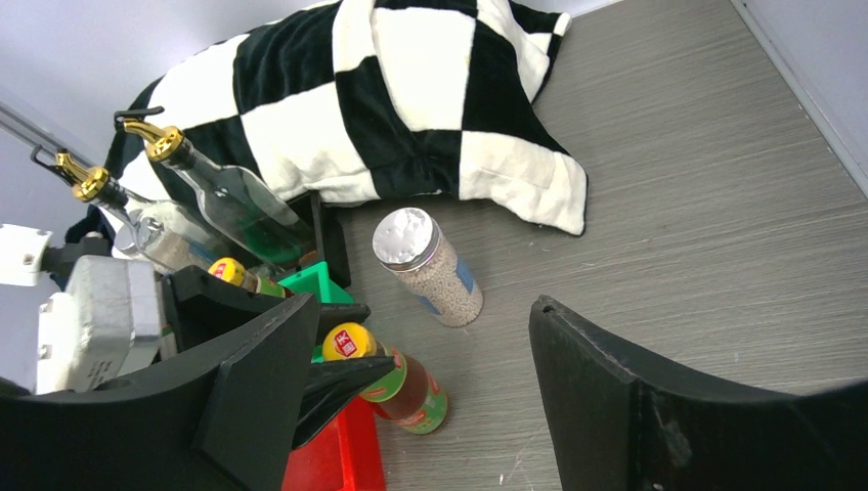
Input: i need the depth for the yellow-capped sauce bottle at (407, 394)
Tell me briefly.
Output: Close to 331 millimetres.
Input: Grasp planning: width of the jar at (414, 251)? Tell me briefly.
Output: About 54 millimetres, judging by the image.
